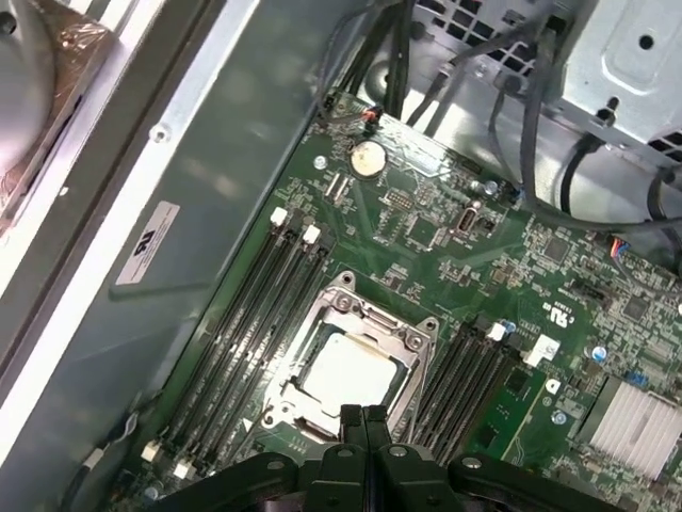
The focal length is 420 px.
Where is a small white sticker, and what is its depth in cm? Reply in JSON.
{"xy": [162, 219], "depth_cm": 13.8}
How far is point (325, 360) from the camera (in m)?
0.238
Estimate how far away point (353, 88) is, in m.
0.261
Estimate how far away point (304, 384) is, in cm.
23.9
